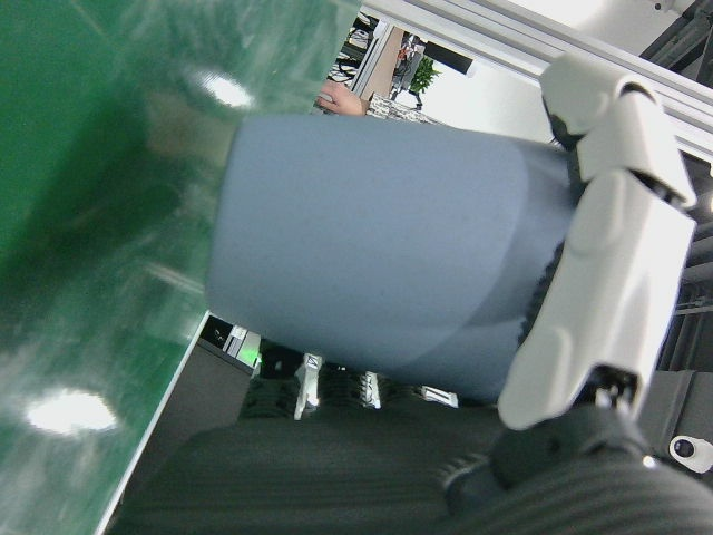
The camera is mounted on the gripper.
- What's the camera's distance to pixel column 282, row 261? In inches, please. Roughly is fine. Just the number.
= 4
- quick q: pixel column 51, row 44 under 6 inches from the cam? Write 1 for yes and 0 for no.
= 1
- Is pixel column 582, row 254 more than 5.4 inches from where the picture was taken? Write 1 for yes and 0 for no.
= 0
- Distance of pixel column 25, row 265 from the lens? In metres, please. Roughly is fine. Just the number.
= 0.09
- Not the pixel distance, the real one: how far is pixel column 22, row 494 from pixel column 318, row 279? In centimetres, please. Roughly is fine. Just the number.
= 11
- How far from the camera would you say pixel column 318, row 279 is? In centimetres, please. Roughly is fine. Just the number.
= 11
